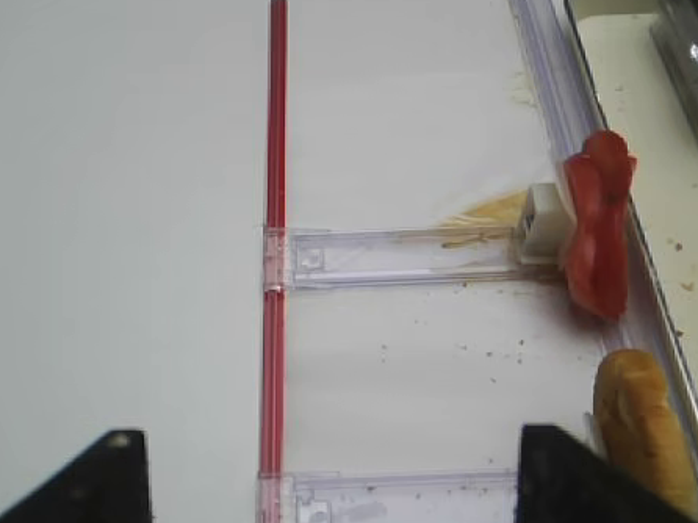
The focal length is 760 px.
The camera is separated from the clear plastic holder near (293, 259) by 411 mm.
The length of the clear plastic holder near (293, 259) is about 134 mm.
